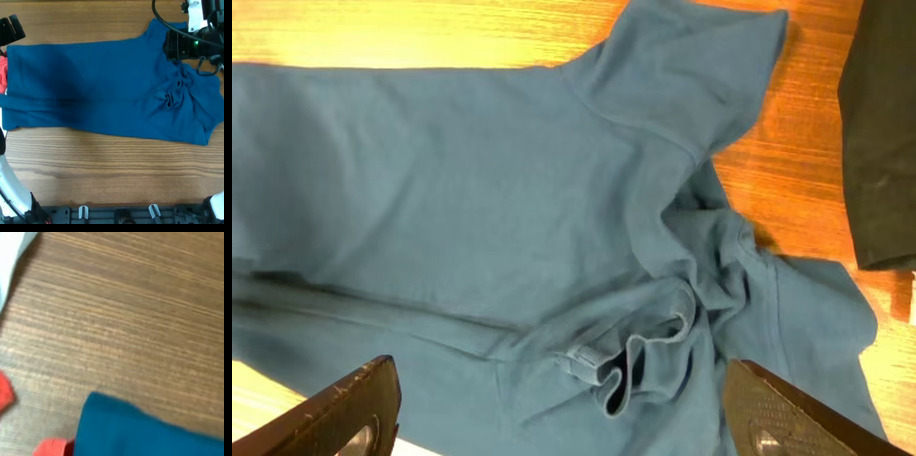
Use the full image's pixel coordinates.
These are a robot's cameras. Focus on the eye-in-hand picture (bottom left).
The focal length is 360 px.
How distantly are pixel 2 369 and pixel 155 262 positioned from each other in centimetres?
11.9

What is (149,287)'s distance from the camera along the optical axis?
9.69 inches

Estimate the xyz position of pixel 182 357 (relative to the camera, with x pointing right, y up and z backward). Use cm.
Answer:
(4.7, -0.9, -23.3)

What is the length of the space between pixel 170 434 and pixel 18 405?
92 millimetres

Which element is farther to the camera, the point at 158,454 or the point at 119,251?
the point at 119,251

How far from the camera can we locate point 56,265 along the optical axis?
9.84 inches

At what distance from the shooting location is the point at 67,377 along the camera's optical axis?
231 millimetres

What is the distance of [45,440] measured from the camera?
0.21 metres

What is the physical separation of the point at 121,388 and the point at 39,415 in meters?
0.05

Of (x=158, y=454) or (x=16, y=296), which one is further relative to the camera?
(x=16, y=296)

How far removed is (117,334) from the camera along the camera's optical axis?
23.8cm

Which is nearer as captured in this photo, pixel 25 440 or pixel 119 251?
pixel 25 440

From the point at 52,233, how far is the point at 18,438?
0.13m

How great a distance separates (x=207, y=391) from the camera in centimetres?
22.7

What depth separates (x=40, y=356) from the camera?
0.768 feet

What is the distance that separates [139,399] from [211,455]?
0.06 m

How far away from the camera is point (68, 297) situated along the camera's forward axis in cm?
24.4

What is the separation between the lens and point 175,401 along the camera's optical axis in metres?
0.23

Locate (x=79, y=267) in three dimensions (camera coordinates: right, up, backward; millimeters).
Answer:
(-19, 50, -249)

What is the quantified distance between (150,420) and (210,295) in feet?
0.31

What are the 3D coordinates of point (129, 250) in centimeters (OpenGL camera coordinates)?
(1.3, 6.4, -25.3)
